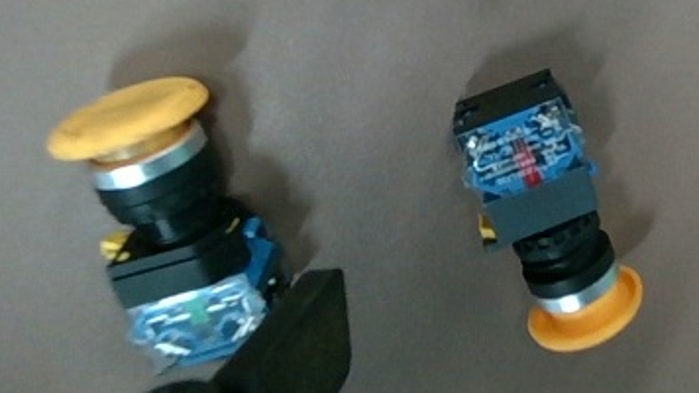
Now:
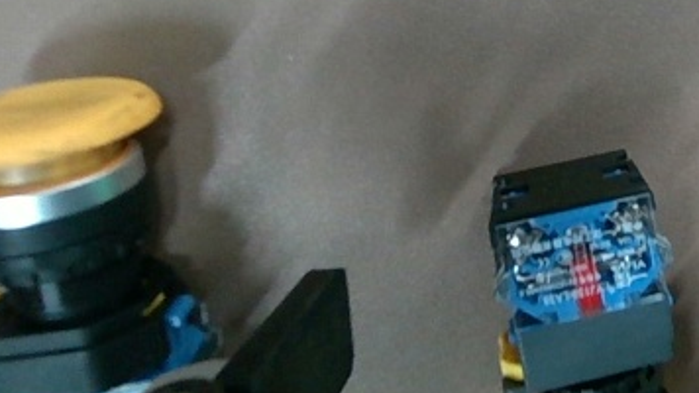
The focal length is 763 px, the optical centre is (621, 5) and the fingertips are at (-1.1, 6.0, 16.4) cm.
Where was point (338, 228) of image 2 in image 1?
[351, 157]
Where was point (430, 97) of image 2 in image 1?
[398, 56]
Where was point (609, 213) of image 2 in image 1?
[534, 115]
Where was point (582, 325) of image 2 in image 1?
[529, 194]
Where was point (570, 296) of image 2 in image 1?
[516, 176]
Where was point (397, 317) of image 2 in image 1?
[406, 212]
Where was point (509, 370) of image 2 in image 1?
[485, 233]
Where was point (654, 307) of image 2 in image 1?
[579, 175]
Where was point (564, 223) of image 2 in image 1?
[503, 126]
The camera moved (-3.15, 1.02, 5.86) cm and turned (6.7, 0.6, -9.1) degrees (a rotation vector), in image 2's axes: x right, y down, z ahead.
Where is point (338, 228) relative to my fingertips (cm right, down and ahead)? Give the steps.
In image 1: (351, 157)
Lens distortion: small
With the camera's turn undone = (351, 157) rotated by (-6.7, -0.6, 9.1) degrees = (306, 205)
Disparity in x = 306 - 338 = -32 px
Pixels from centre = 306 - 621 = -315 px
Depth = (focal length * move right - pixels from centre * move ahead) / disparity = (763 * (-3.15) - (-315) * 5.86) / (-32) = (-2403.45 - (-1845.9)) / (-32) = -557.55 / (-32) = 17.4 cm
Right of the camera = (x - centre x) * depth / focal length = (338 - 621) * 17.4 / 763 = -6.5 cm
Down from the camera = (y - centre y) * depth / focal length = (228 - 5) * 17.4 / 763 = 5.1 cm
Offset = (right, down, depth) - fingertips = (-6.5, 5.1, 17.4) - (-1.1, 6.0, 16.4) = (-5.4, -0.9, 1.0) cm
Between the fingers? no
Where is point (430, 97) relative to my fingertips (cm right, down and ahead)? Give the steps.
In image 1: (398, 56)
Lens distortion: small
With the camera's turn undone = (398, 56) rotated by (-6.7, -0.6, 9.1) degrees = (374, 109)
Disparity in x = 374 - 430 = -56 px
Pixels from centre = 374 - 621 = -247 px
Depth = (focal length * move right - pixels from centre * move ahead) / disparity = (763 * (-3.15) - (-247) * 5.86) / (-56) = (-2403.45 - (-1447.42)) / (-56) = -956.03 / (-56) = 17.1 cm
Right of the camera = (x - centre x) * depth / focal length = (430 - 621) * 17.1 / 763 = -4.3 cm
Down from the camera = (y - centre y) * depth / focal length = (97 - 5) * 17.1 / 763 = 2.1 cm
Offset = (right, down, depth) - fingertips = (-4.3, 2.1, 17.1) - (-1.1, 6.0, 16.4) = (-3.2, -3.9, 0.7) cm
Between the fingers? no
